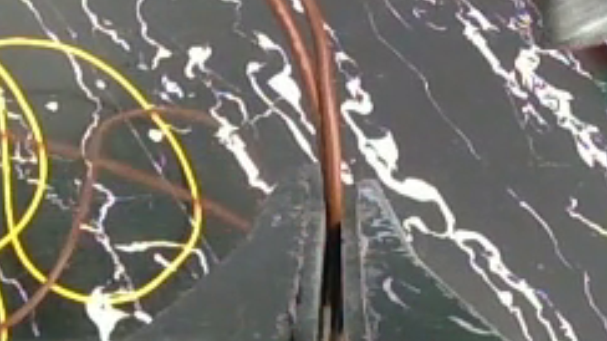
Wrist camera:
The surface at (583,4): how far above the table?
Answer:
about 32.2 cm
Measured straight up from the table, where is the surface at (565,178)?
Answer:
about 0.0 cm
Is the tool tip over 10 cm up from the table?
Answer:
yes
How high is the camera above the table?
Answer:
about 38.0 cm
